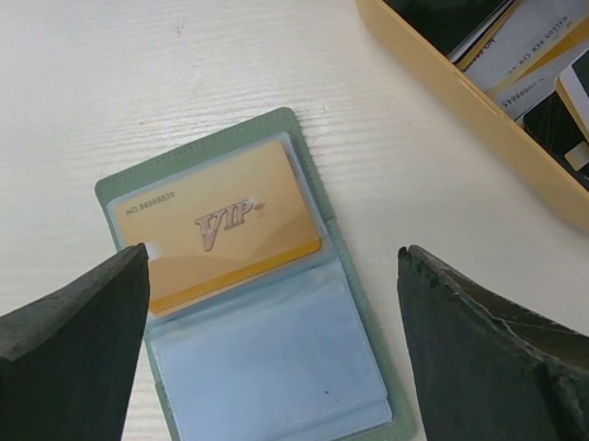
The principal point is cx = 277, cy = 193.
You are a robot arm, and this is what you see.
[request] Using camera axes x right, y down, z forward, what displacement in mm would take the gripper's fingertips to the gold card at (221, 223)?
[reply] (-24, -3, 104)
